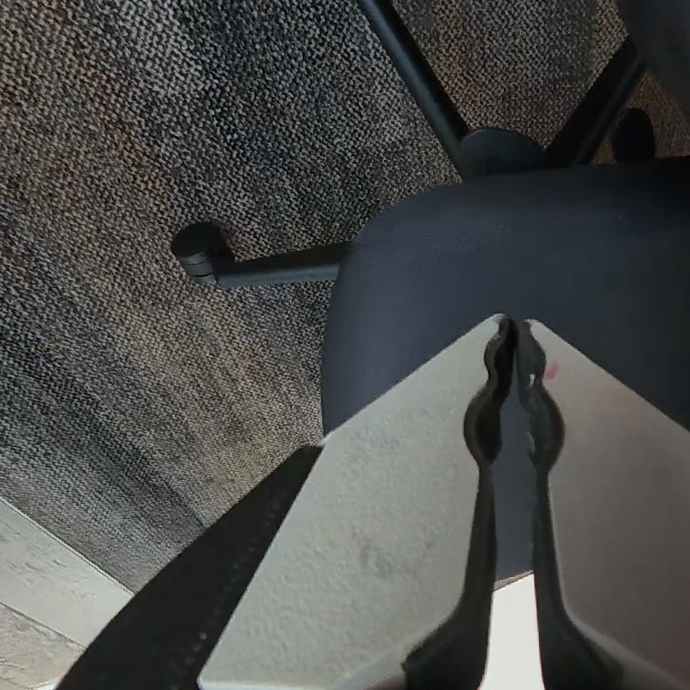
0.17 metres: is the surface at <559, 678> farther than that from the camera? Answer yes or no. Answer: no
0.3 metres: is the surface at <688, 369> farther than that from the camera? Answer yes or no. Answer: yes
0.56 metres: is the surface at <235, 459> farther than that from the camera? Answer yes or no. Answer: yes
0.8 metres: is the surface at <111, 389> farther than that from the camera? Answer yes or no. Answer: yes
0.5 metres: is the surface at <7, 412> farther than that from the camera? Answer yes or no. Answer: yes
